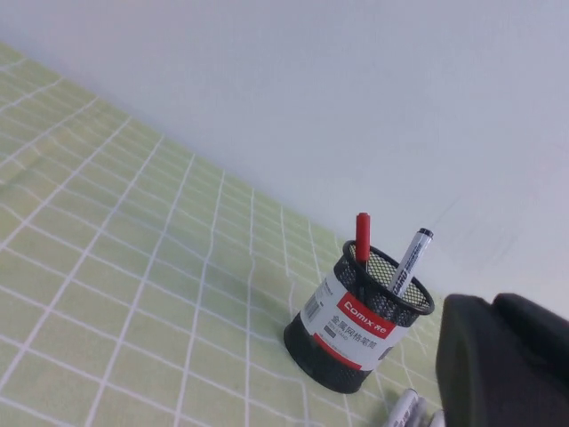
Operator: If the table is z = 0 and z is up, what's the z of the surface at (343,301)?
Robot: It's 6.8 centimetres up.
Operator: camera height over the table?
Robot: The camera is at 22.8 centimetres.
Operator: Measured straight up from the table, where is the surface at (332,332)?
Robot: It's 4.1 centimetres up.
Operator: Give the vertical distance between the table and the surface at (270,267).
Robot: It's 0.0 centimetres up.
